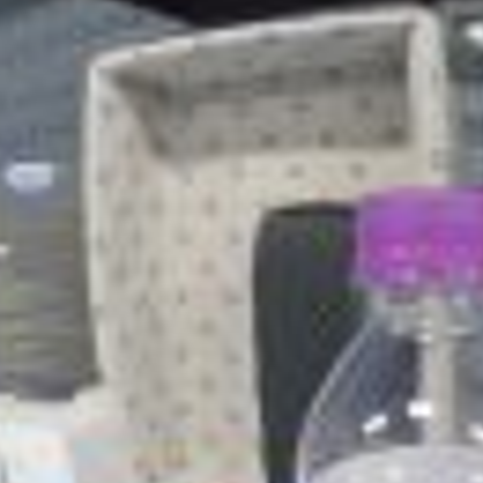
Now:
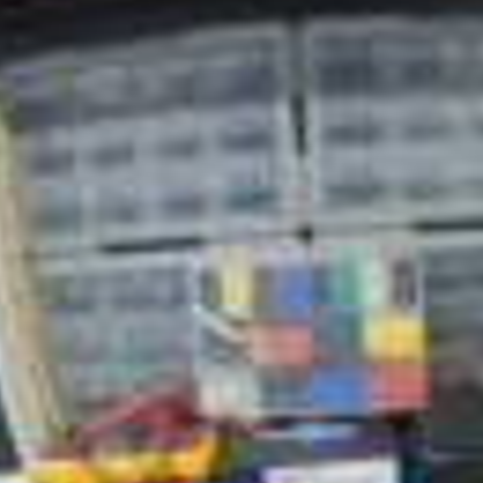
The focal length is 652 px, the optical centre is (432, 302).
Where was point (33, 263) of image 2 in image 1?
hidden
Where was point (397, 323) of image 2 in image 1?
out of view
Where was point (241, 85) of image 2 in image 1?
out of view
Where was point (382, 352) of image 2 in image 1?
out of view
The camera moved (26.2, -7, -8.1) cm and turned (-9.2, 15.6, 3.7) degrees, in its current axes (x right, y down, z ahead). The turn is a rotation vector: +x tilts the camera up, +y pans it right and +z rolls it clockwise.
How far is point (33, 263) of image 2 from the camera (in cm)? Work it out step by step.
Same point in image 1: hidden, so can't triangulate
Depth by eye: about 52.8 cm
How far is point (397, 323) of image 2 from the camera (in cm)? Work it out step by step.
Same point in image 1: out of view, so can't triangulate
Depth by eye: about 53.8 cm
